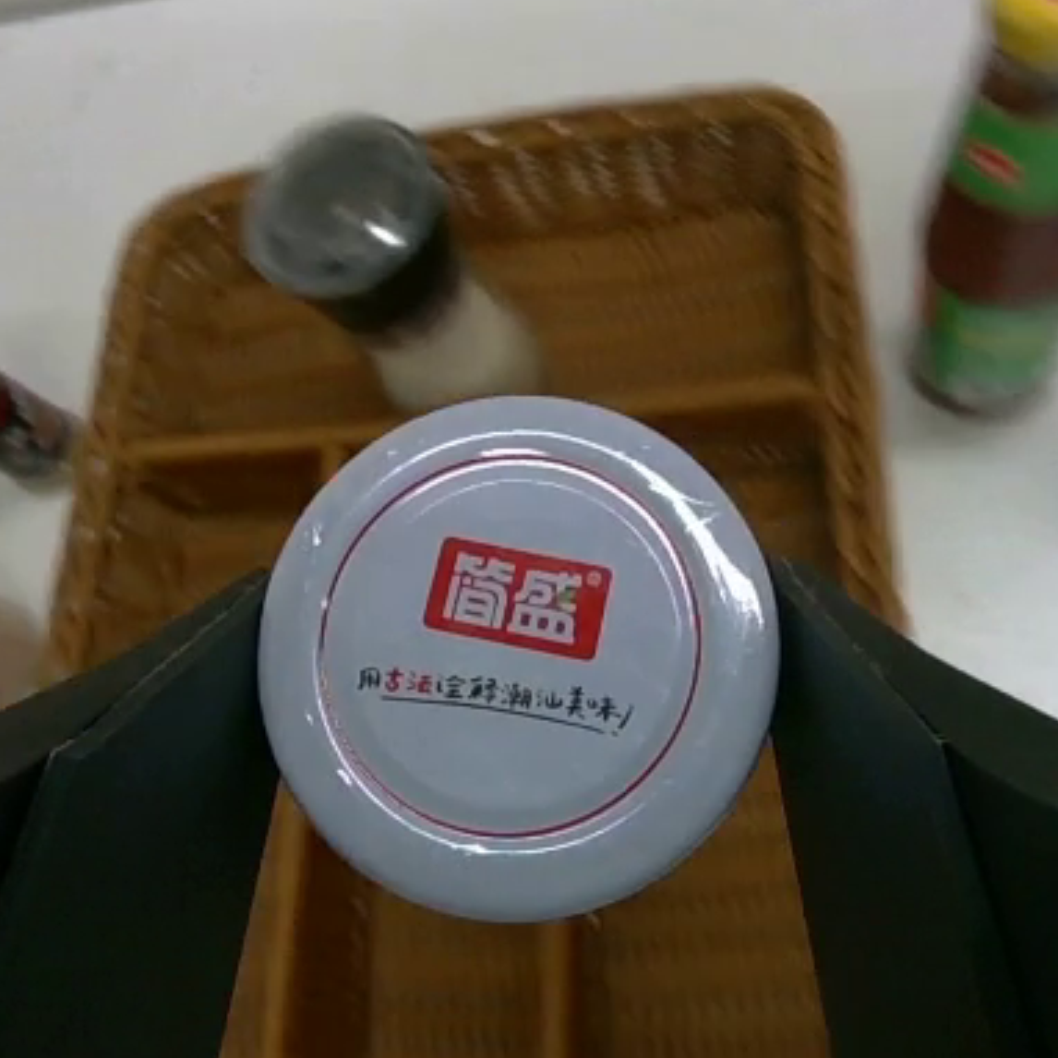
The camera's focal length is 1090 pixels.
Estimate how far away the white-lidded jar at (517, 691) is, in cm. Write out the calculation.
Physical size ≈ 6.2 cm
Edge pixels: (517, 400), (517, 920)
Size in the image = 920 - 400 = 520 px
Distance from the camera = focal length × physical size / size in the image = 1090 × 6.2 / 520 = 13.0 cm
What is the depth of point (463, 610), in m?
0.131
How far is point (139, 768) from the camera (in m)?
0.093
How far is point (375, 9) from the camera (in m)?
0.558
